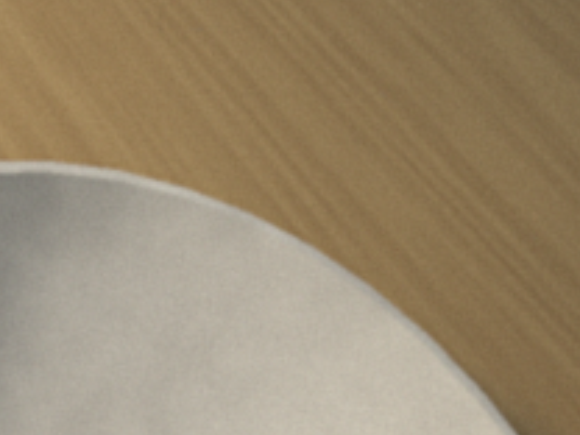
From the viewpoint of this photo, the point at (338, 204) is twenty-eight centimetres away.
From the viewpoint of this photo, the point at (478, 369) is twenty-six centimetres away.
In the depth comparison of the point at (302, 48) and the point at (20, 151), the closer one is the point at (20, 151).
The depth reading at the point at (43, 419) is eighteen centimetres.
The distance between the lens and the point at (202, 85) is twenty-nine centimetres.
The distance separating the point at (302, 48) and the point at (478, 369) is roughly fourteen centimetres.
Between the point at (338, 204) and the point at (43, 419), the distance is thirteen centimetres.
